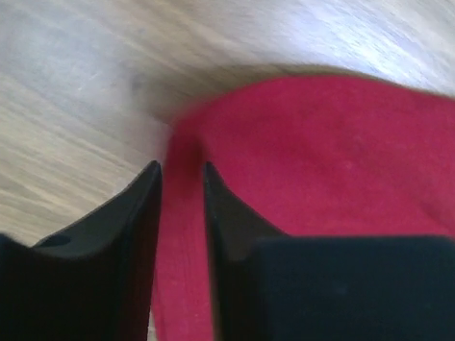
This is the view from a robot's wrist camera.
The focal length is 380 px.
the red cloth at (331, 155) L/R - Right.
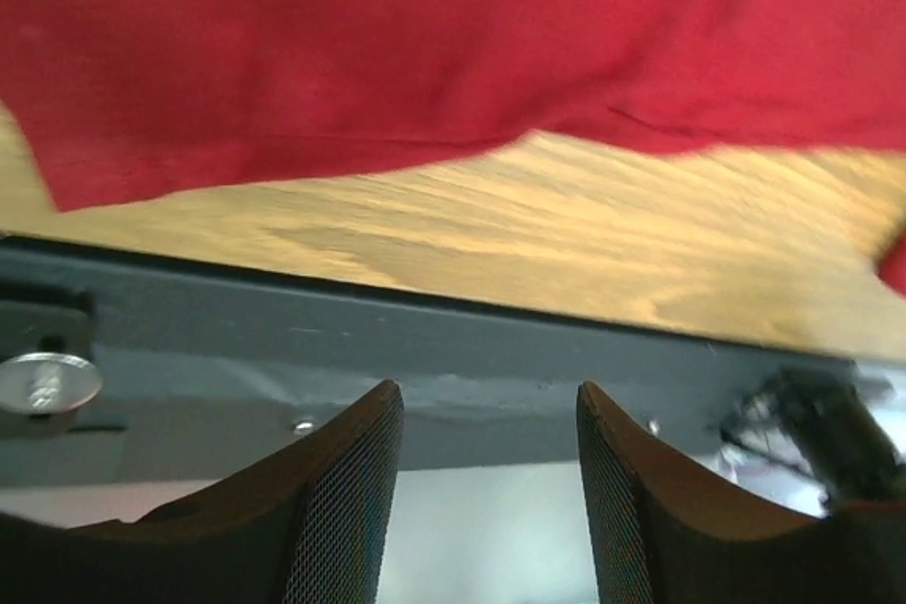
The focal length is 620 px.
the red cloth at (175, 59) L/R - Left.
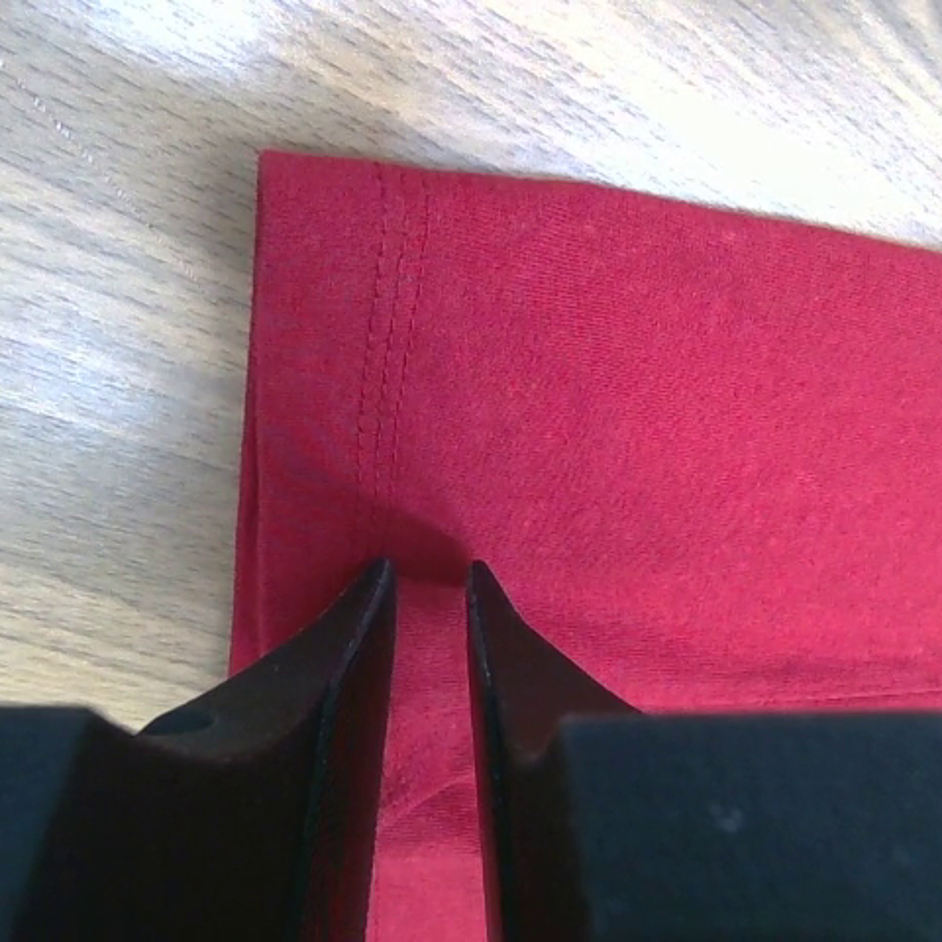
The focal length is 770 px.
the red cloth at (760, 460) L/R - Right.
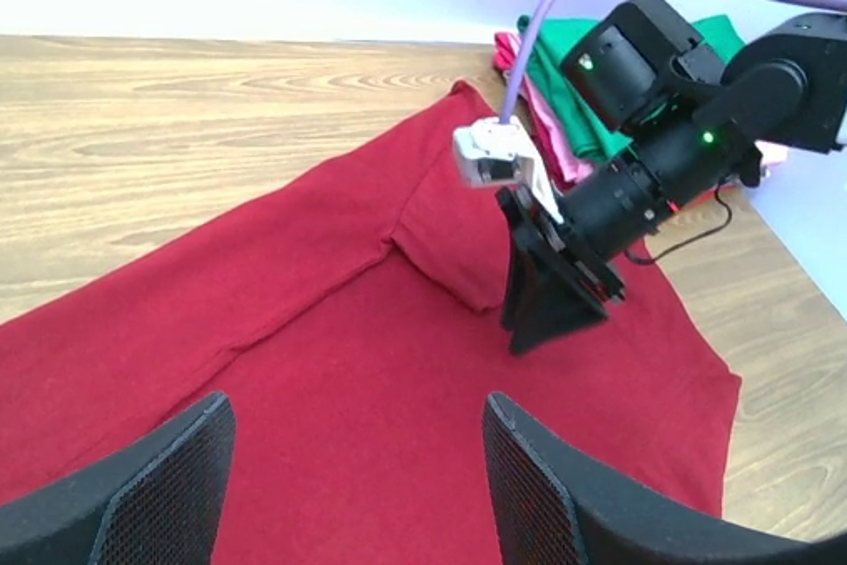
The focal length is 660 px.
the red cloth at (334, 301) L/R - Left.
